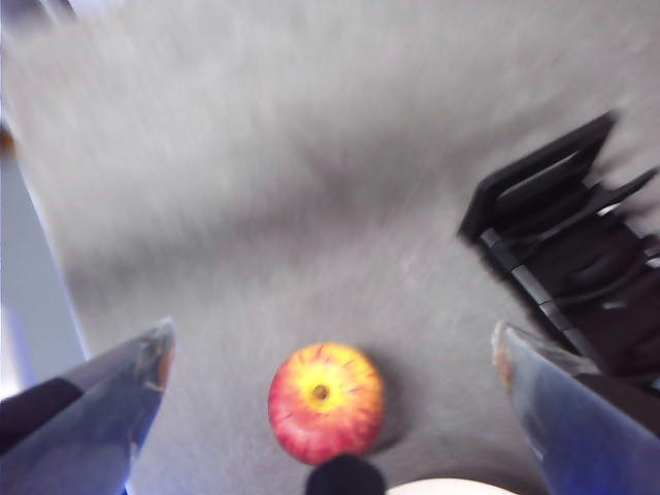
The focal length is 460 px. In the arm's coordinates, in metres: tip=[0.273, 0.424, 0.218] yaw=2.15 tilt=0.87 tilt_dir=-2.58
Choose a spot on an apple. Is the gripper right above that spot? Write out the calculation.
Apple: at (327, 400)
Spot straight below the gripper: (330, 414)
Offset right in the image ≈ -0.002 m
Offset up in the image ≈ 0.008 m
Image right, in the arm's axes = (cos(yaw), sin(yaw)) = (cos(2.15), sin(2.15)) = (-0.547, 0.837)
Image up, in the arm's axes = (-sin(yaw), cos(yaw)) = (-0.837, -0.547)
Move = offset right × image right + offset up × image up = -0.002 × (-0.547, 0.837) + 0.008 × (-0.837, -0.547) = (-0.006, -0.006) m
Target = tip + move = (0.273, 0.424) + (-0.006, -0.006) = (0.267, 0.418) m
Length of the move = √((-0.006)² + (-0.006)²) = 0.008 m
Lined up (within 0.02 m)? 0.008 < 0.02, so yes
